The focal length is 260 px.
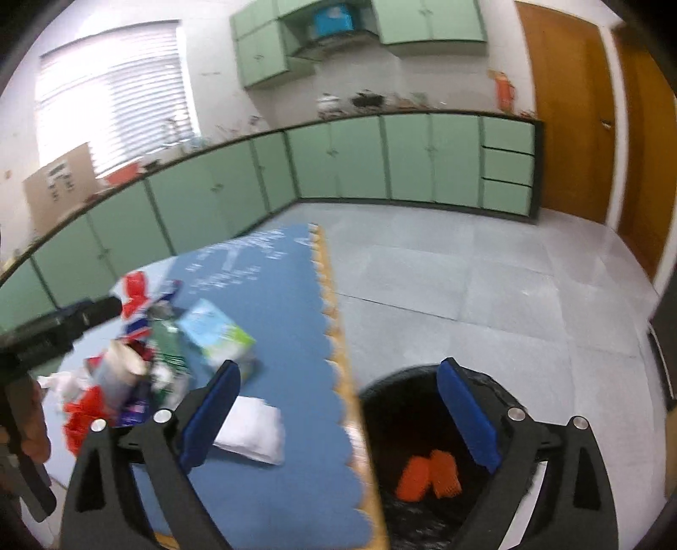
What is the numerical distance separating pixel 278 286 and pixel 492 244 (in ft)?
4.631

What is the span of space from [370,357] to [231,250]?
0.586m

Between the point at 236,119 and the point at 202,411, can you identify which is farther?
the point at 236,119

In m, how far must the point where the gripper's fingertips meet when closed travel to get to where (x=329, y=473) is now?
0.102

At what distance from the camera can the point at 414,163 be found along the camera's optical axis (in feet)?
5.586

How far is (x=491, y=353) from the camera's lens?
2.510ft

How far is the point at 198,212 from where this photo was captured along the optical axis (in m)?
1.529

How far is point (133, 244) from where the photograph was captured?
1.183 meters

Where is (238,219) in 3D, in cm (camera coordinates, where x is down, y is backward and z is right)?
(-53.3, -185.2, -76.6)

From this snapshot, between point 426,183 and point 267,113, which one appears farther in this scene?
point 267,113

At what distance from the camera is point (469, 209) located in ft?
5.550

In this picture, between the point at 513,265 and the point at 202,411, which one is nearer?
the point at 202,411

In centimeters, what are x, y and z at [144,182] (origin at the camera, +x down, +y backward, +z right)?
(-63.8, -114.1, -117.0)

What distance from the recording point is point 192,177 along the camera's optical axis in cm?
141.8

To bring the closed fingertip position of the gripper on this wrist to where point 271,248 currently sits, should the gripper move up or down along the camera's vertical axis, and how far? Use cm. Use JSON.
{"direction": "up", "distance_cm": 11.1}

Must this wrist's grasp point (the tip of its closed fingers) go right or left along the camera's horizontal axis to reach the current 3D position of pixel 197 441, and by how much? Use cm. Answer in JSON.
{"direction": "left", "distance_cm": 4.6}

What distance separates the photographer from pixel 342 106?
6.750ft

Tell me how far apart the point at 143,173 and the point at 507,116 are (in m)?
2.314

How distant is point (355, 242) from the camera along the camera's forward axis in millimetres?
1570

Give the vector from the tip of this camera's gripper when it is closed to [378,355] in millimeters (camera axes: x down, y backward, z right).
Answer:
(193, -733, 135)

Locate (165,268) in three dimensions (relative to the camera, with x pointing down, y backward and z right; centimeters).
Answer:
(-4.7, -49.6, -39.5)

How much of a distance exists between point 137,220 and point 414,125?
192.8 cm

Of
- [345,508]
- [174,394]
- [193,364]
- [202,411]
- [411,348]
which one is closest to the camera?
[202,411]

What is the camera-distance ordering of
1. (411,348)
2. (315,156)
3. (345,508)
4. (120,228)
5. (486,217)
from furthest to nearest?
1. (315,156)
2. (486,217)
3. (120,228)
4. (411,348)
5. (345,508)

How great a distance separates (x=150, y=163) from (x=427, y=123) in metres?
1.850

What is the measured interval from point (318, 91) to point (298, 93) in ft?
0.859

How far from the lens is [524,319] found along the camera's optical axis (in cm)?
84.8
